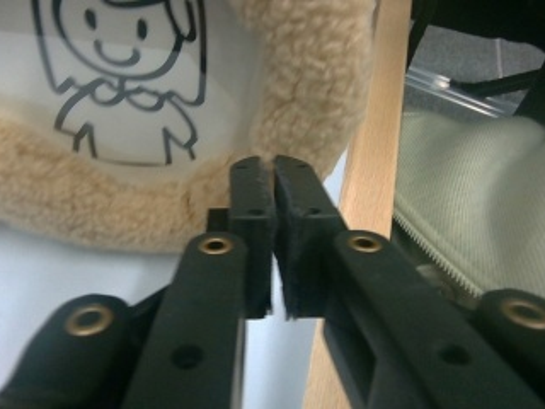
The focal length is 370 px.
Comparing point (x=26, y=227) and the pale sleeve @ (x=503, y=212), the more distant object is the pale sleeve @ (x=503, y=212).
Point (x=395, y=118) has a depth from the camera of 213 mm.
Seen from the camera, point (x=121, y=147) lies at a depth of 119 mm.
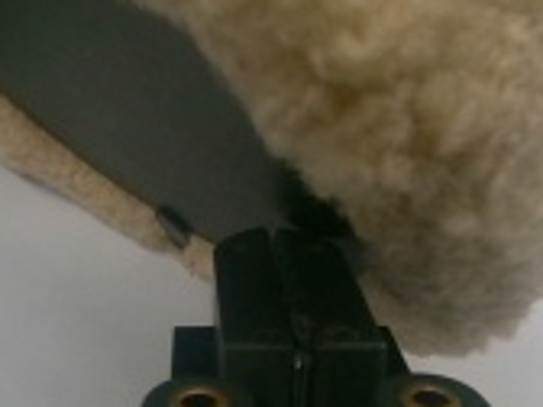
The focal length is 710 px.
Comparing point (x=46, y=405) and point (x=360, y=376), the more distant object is point (x=46, y=405).
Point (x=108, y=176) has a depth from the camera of 160 mm.
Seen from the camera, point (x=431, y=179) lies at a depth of 76 mm.
